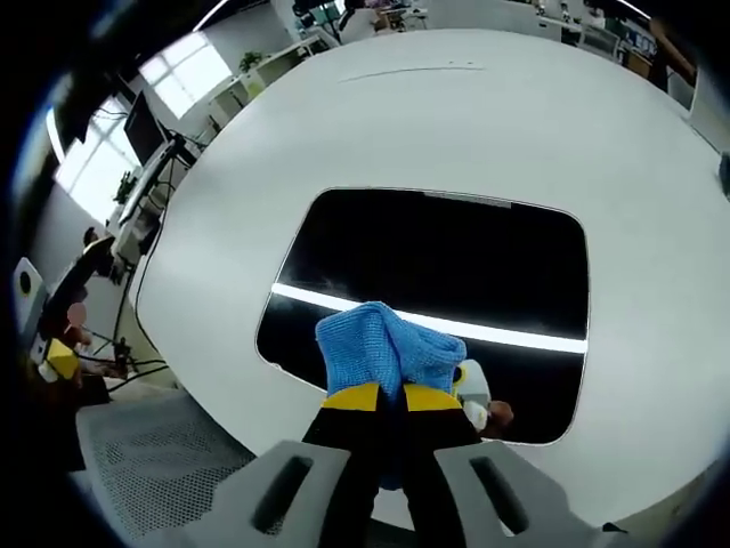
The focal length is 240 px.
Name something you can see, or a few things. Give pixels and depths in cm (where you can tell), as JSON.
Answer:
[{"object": "dark rectangular mirror", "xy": [434, 274]}, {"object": "blue cleaning cloth", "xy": [382, 348], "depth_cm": 10.9}, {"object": "round white table", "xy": [479, 126], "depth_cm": 19.9}, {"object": "grey mesh chair", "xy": [160, 468]}]

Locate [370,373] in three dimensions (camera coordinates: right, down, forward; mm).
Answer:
(-4, 46, 109)

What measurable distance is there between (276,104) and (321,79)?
0.119 meters

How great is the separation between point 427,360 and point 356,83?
45.0cm

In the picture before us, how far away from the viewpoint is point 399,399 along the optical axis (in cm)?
10.0

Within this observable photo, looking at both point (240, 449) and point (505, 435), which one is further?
point (240, 449)

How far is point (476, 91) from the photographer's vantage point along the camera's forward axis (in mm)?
229

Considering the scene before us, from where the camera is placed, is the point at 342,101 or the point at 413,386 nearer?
the point at 413,386

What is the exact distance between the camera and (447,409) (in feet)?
0.270

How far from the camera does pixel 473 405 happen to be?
0.364 feet

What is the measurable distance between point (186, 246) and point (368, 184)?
300 mm

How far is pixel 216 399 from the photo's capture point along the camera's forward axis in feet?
0.544

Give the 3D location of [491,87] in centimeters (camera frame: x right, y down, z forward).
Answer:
(15.8, -26.8, 22.8)

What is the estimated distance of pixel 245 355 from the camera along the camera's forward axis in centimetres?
17.3

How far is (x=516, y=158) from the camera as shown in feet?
0.561

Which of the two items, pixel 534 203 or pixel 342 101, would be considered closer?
pixel 534 203

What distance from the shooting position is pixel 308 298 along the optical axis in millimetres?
171

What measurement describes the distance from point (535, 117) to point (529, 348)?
25.8 cm
